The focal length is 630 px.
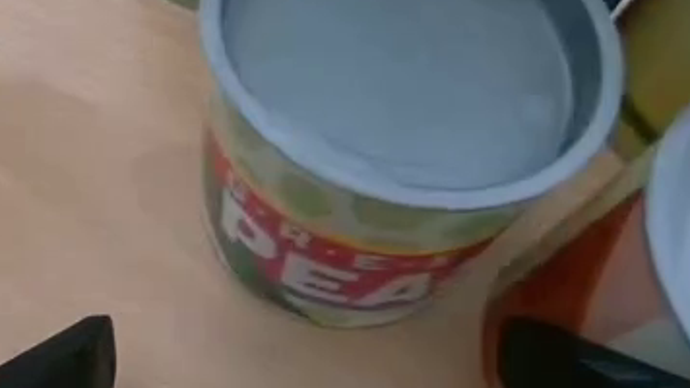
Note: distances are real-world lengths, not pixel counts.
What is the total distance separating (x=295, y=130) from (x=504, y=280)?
0.237ft

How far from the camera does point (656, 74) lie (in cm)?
15.6

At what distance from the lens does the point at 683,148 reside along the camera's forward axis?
0.097 meters

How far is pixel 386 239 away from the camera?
9.2 cm

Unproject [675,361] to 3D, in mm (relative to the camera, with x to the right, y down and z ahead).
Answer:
(42, 22, 86)

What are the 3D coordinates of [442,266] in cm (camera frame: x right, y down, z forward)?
(1.6, 1.2, 10.5)

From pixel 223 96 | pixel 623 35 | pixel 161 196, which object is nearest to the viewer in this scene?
pixel 223 96

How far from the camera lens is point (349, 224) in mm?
89

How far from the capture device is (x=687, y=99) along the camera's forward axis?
0.153 metres

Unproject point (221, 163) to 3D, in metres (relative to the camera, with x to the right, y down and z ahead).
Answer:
(-0.020, -0.005, 0.101)

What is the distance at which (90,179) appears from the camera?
0.446ft

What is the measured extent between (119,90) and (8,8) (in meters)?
0.039

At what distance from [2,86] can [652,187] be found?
136mm

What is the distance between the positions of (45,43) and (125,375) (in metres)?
0.087

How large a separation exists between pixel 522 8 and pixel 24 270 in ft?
0.350

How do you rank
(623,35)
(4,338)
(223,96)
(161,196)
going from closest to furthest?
1. (223,96)
2. (4,338)
3. (161,196)
4. (623,35)

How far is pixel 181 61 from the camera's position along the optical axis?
0.514ft

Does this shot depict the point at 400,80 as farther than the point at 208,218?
No

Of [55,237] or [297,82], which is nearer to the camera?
[297,82]

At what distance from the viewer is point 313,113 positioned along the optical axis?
0.295 feet

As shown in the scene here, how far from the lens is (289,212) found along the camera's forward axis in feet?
0.306

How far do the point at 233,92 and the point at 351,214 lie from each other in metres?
0.023
